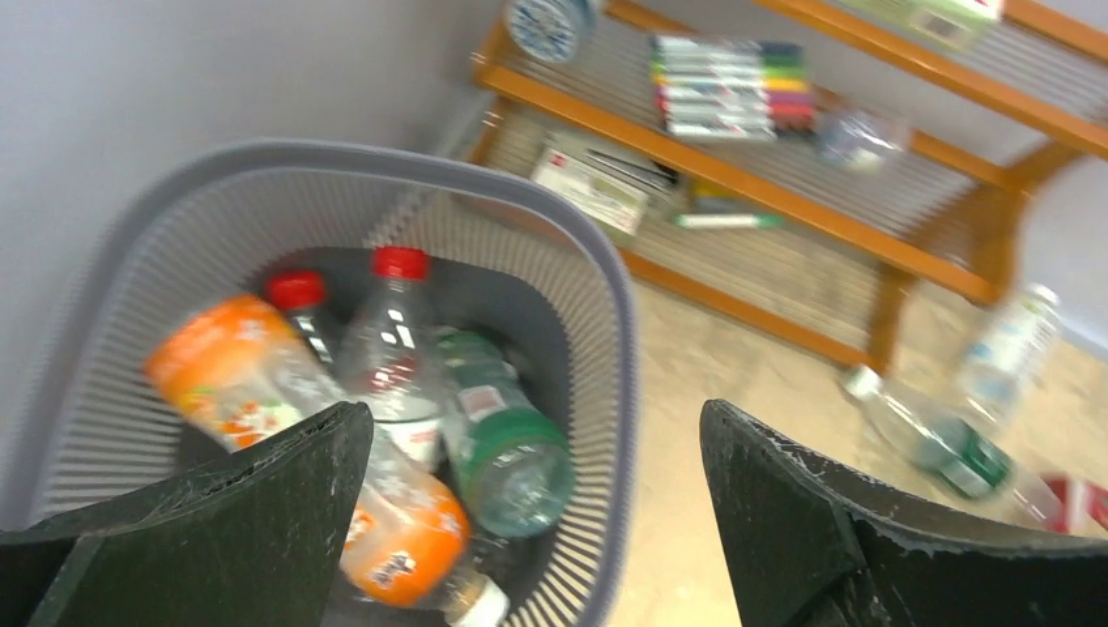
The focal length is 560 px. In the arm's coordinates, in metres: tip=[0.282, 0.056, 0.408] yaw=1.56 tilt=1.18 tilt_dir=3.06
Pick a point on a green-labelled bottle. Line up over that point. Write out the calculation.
Green-labelled bottle: at (506, 443)
Going straight down, the gripper lands at: (490, 461)
Error right in the picture ≈ 0.008 m
Error up in the picture ≈ 0.009 m
Picture right, in the arm's axes = (cos(yaw), sin(yaw)) = (cos(1.56), sin(1.56)) = (0.011, 1.000)
Picture up, in the arm's axes = (-sin(yaw), cos(yaw)) = (-1.000, 0.011)
Move = error right × picture right + error up × picture up = 0.008 × (0.011, 1.000) + 0.009 × (-1.000, 0.011) = (-0.009, 0.008) m
New position = tip + move = (0.282, 0.056) + (-0.009, 0.008) = (0.273, 0.064) m
Length of the move = √((-0.009)² + 0.008²) = 0.012 m
Already lined up (within 0.02 m)? 0.012 < 0.02, so yes
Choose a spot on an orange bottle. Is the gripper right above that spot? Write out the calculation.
Orange bottle: at (233, 369)
Going straight down, the gripper lands at: (490, 461)
Error right in the picture ≈ -0.125 m
Error up in the picture ≈ 0.037 m
Picture right, in the arm's axes = (cos(yaw), sin(yaw)) = (cos(1.56), sin(1.56)) = (0.011, 1.000)
Picture up, in the arm's axes = (-sin(yaw), cos(yaw)) = (-1.000, 0.011)
Move = error right × picture right + error up × picture up = -0.125 × (0.011, 1.000) + 0.037 × (-1.000, 0.011) = (-0.038, -0.125) m
New position = tip + move = (0.282, 0.056) + (-0.038, -0.125) = (0.244, -0.069) m
Length of the move = √((-0.038)² + (-0.125)²) = 0.131 m
Lined up (within 0.02 m)? 0.131 ≥ 0.02, so no
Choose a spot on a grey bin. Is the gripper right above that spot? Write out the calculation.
Grey bin: at (275, 203)
Going straight down, the gripper lands at: (490, 461)
Error right in the picture ≈ -0.123 m
Error up in the picture ≈ 0.130 m
Picture right, in the arm's axes = (cos(yaw), sin(yaw)) = (cos(1.56), sin(1.56)) = (0.011, 1.000)
Picture up, in the arm's axes = (-sin(yaw), cos(yaw)) = (-1.000, 0.011)
Move = error right × picture right + error up × picture up = -0.123 × (0.011, 1.000) + 0.130 × (-1.000, 0.011) = (-0.131, -0.122) m
New position = tip + move = (0.282, 0.056) + (-0.131, -0.122) = (0.151, -0.066) m
Length of the move = √((-0.131)² + (-0.122)²) = 0.179 m
Lined up (within 0.02 m)? 0.179 ≥ 0.02, so no
